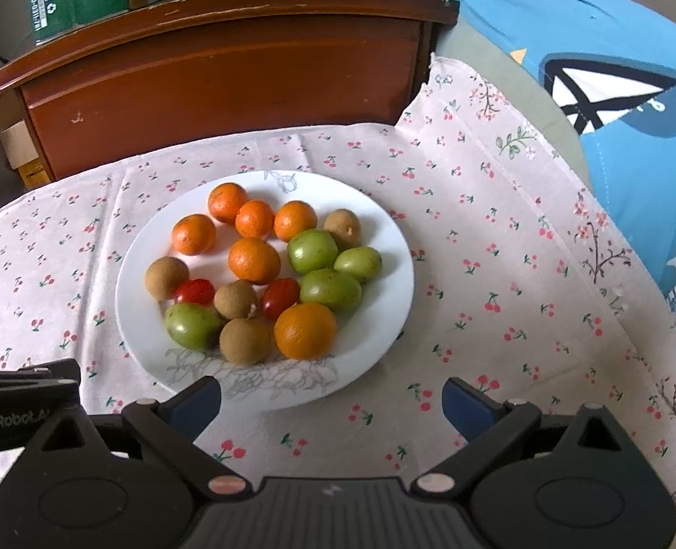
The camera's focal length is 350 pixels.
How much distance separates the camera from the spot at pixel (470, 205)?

298 millimeters.

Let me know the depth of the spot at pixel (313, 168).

321 millimeters.

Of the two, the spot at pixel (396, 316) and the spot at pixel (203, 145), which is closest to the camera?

The spot at pixel (396, 316).

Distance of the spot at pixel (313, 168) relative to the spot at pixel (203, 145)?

126 millimeters.

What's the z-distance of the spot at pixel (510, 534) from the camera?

38 millimeters.

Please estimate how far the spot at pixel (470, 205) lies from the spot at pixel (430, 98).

132 millimeters.

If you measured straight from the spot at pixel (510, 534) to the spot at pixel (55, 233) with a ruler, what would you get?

380 millimeters.

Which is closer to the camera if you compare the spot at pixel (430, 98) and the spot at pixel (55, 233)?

The spot at pixel (55, 233).

